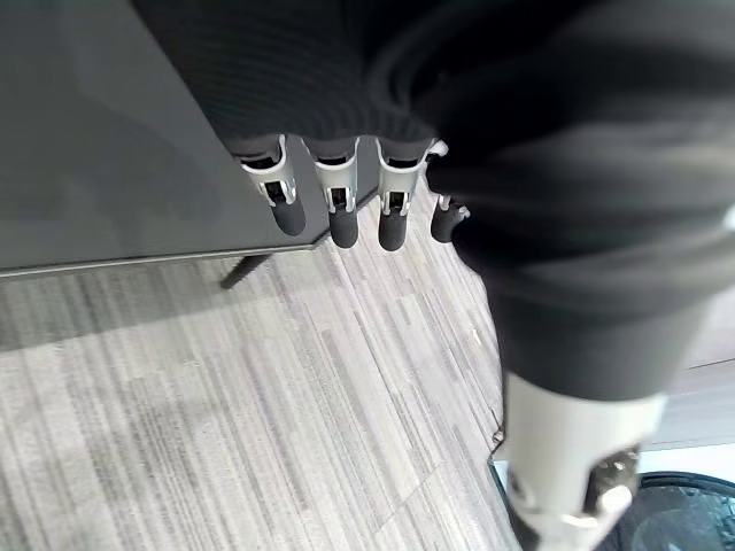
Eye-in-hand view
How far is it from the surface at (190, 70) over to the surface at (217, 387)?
67.0 cm or so.
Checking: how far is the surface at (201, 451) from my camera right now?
About 59.9 cm from the camera.
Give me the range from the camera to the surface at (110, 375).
It's about 55.4 cm away.
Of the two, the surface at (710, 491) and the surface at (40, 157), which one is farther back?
the surface at (710, 491)
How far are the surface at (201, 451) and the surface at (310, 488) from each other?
Roughly 22.3 cm.
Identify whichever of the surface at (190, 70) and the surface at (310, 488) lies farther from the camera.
The surface at (310, 488) is further away.
